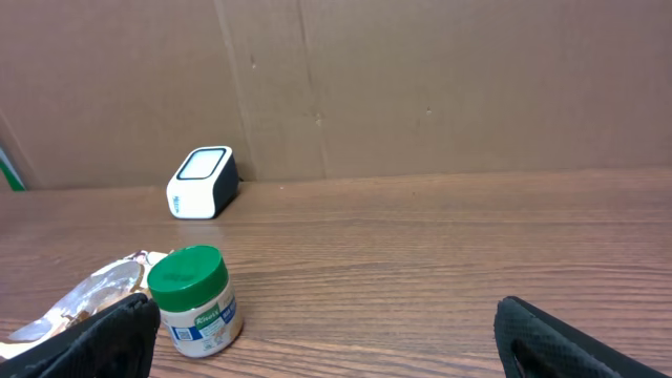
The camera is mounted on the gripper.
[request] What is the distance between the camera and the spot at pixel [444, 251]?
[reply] 41.2cm
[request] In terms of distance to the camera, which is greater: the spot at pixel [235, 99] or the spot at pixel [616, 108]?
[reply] the spot at pixel [235, 99]
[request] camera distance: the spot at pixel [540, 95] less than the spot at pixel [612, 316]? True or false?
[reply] false
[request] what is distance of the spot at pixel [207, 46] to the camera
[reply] 60.8cm
